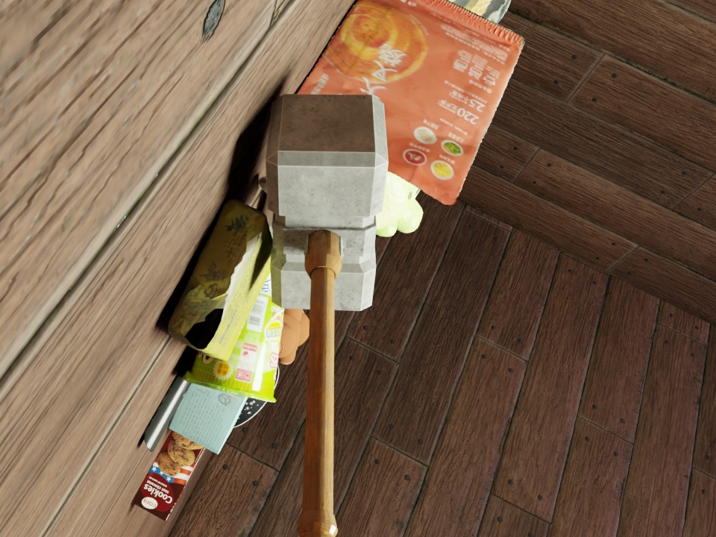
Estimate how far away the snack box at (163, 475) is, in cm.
94.3
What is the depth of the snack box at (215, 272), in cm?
59.4
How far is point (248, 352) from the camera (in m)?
0.670
